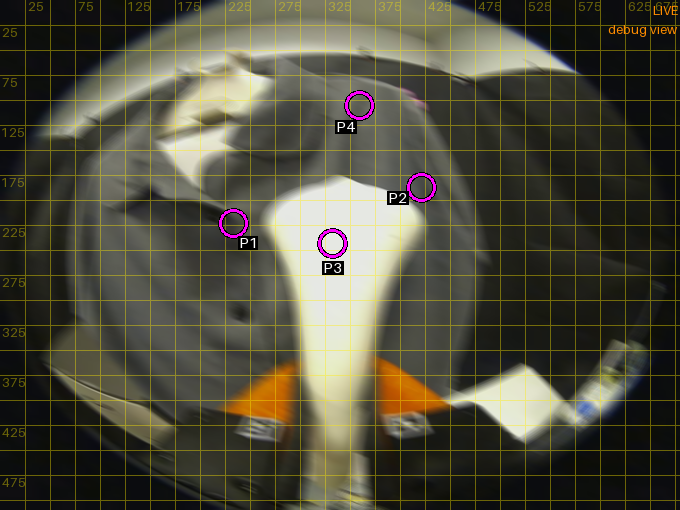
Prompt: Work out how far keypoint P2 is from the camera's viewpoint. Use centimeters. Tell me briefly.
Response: Along the camera's viewing axis, keypoint P2 is 19.3 cm out.

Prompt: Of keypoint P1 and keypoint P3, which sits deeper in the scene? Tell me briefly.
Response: As for keypoint P1 and keypoint P3, the farther away is keypoint P1.

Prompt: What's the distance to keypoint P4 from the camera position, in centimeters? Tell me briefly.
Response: In camera coordinates, keypoint P4 has a depth of 18.2 cm.

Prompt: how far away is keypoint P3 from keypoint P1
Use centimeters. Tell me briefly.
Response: Measured point to point, keypoint P1 and keypoint P3 are 9.3 cm apart.

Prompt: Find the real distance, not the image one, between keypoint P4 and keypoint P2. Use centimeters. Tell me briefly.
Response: Keypoint P2 lies at a distance from keypoint P4 of about 11.3 cm.

